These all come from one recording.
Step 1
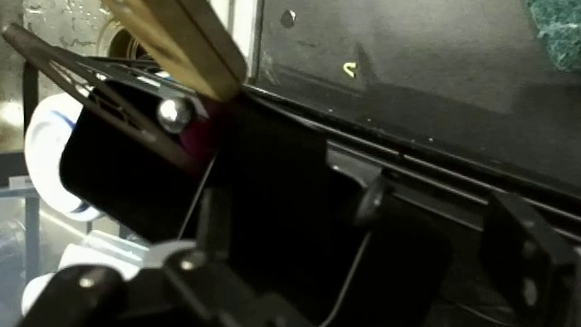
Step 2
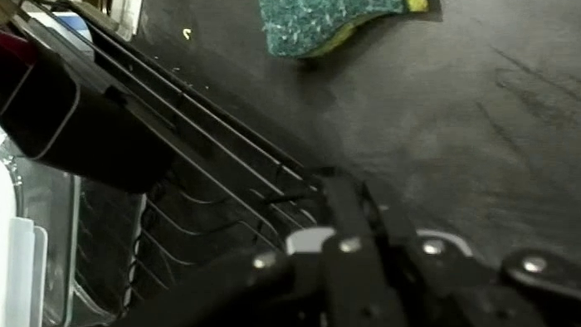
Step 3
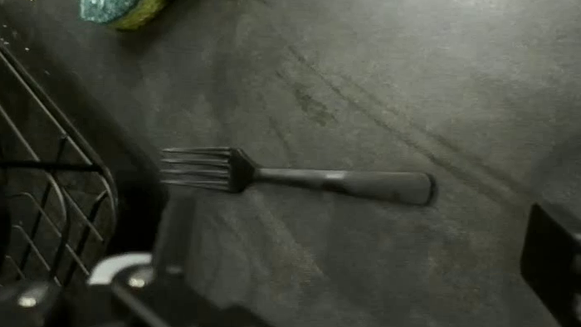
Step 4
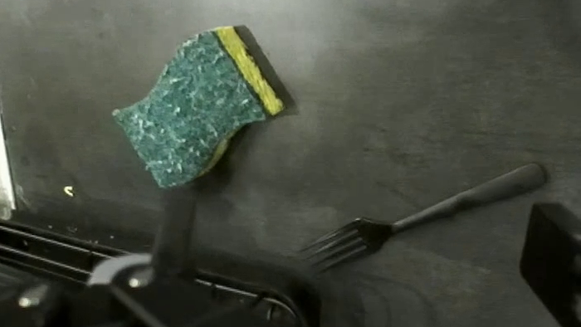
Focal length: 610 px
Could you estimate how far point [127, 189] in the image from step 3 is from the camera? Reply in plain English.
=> It's roughly 342 millimetres from the lens.
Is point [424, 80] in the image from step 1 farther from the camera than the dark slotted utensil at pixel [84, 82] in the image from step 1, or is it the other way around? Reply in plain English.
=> Probably point [424, 80] in the image from step 1.
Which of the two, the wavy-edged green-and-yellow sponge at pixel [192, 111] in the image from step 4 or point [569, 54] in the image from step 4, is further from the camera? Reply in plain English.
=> the wavy-edged green-and-yellow sponge at pixel [192, 111] in the image from step 4
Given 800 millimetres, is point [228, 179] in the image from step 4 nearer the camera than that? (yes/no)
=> yes
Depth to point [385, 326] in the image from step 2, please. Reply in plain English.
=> 95 millimetres or so.
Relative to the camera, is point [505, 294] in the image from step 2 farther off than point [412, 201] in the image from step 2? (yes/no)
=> no
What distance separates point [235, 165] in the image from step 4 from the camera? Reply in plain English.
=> Depth: 437 millimetres.
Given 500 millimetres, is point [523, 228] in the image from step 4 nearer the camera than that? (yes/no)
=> yes
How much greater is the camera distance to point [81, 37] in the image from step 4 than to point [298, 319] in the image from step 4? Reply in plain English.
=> Approximately 61 millimetres.
